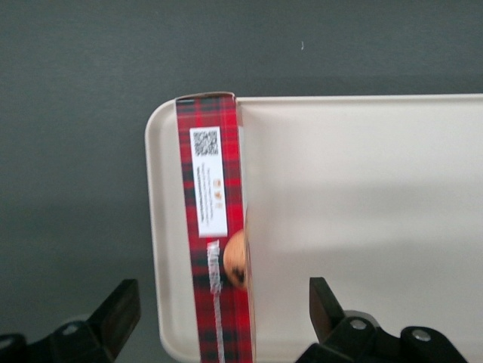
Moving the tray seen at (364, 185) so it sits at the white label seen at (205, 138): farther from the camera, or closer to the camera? Closer
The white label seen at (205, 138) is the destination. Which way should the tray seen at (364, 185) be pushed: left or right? Left
